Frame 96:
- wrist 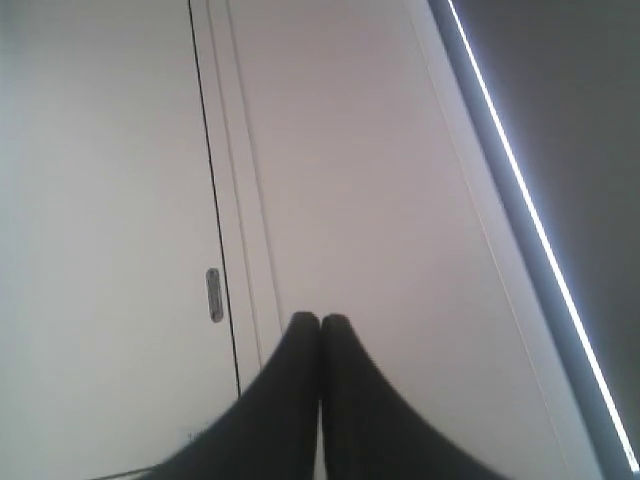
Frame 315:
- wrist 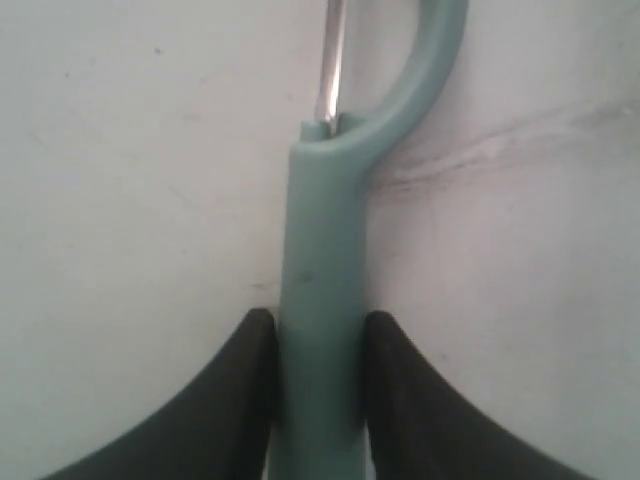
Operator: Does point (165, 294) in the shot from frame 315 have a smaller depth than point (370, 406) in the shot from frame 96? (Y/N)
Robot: N
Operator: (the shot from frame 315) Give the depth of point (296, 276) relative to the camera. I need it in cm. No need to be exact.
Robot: 10 centimeters
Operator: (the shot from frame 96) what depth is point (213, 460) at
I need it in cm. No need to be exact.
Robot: 6 centimeters
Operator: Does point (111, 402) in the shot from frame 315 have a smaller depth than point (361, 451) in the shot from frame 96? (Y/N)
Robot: N
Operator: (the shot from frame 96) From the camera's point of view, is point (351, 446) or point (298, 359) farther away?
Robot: Point (298, 359)
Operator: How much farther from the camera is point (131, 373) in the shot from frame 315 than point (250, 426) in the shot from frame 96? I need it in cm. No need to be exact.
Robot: 5 centimeters
